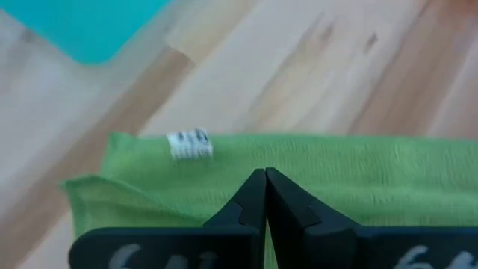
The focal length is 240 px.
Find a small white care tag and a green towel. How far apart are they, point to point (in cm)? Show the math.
Small white care tag: at (190, 143), depth: about 12.8 cm
Green towel: at (396, 181), depth: about 11.7 cm
Offset across the image: about 10.4 cm
Depth offset = 12.8 - 11.7 = 1.1 cm
Total distance = sqrt(offset across the image^2 + depth offset^2) = sqrt(10.4^2 + 1.1^2) = 10.5 cm
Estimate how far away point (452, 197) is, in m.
0.112
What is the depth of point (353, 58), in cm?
15.0
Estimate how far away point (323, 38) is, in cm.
15.7
